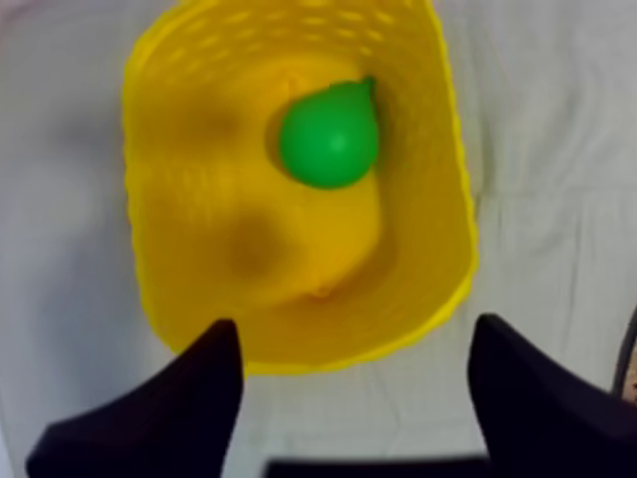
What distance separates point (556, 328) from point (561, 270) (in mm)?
48

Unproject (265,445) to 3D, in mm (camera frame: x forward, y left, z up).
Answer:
(380, 46, -170)

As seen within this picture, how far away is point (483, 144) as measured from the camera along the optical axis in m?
0.37

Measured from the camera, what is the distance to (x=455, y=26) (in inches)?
14.57

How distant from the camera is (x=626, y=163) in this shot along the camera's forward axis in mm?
360

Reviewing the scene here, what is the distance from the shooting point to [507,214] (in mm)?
368

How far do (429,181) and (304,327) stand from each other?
123mm

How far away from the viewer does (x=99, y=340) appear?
0.39 m

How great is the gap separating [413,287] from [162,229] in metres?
0.16

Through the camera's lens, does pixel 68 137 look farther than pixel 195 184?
Yes

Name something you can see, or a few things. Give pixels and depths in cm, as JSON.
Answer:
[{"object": "pear", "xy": [329, 132], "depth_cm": 31.4}, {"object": "basket", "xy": [431, 254], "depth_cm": 30.3}]

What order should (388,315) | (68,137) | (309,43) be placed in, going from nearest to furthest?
(388,315), (309,43), (68,137)

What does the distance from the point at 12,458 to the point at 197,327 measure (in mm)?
325

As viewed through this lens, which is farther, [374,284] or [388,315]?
[374,284]

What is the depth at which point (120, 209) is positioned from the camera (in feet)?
1.26

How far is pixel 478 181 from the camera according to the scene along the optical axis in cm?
37.0

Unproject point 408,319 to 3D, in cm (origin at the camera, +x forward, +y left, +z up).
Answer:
(27.0, -5.0, -4.5)

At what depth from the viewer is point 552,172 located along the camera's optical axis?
1.198ft
